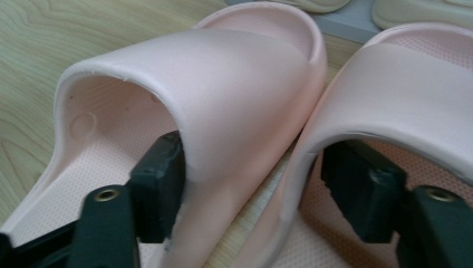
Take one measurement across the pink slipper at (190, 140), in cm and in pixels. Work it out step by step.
Actual span: about 10.3 cm
Edge pixels: (57, 88), (269, 171)
Apparent span = sqrt((269 - 57)^2 + (171 - 88)^2) = 228 px
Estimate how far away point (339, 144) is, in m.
0.08
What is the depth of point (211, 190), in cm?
8.9
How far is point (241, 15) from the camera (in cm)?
16.2
